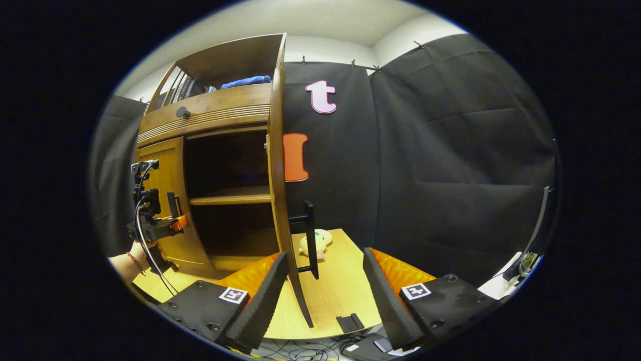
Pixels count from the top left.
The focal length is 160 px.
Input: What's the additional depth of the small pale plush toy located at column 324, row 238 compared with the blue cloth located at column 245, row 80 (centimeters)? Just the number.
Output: 43.7
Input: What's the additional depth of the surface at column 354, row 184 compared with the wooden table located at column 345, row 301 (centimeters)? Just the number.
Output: 67.2
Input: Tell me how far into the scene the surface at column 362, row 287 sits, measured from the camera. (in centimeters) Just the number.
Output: 45.6
